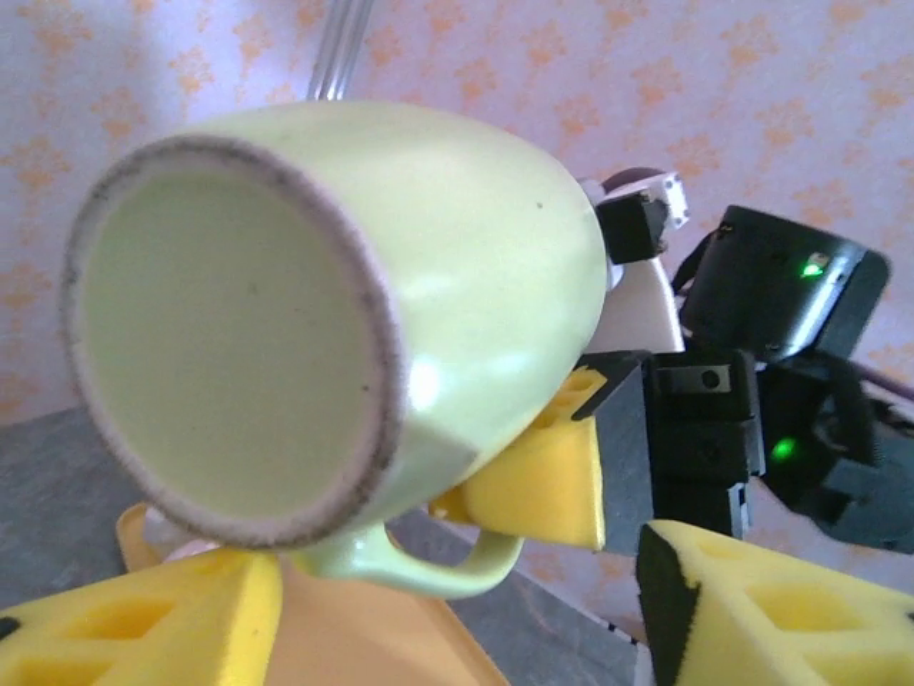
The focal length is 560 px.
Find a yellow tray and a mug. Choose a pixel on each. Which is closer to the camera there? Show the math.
Yellow tray: pixel (347, 632), depth ~ 52.0 cm
Mug: pixel (329, 300), depth ~ 6.8 cm
Depths: 6.8 < 52.0
Closer: mug
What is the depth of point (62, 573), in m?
0.470
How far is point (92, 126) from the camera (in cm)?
54.6
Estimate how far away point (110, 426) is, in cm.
8.3
